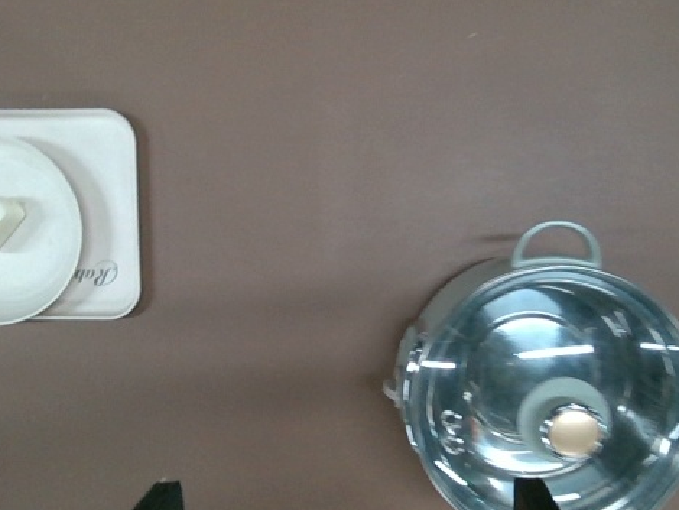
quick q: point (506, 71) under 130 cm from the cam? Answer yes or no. yes
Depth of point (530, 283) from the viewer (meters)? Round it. about 0.47 m
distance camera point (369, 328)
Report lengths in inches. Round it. about 23 in
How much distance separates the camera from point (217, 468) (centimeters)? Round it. about 62 cm
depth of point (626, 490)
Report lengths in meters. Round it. about 0.46 m
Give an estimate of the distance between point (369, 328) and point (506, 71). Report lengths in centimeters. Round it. about 30 cm
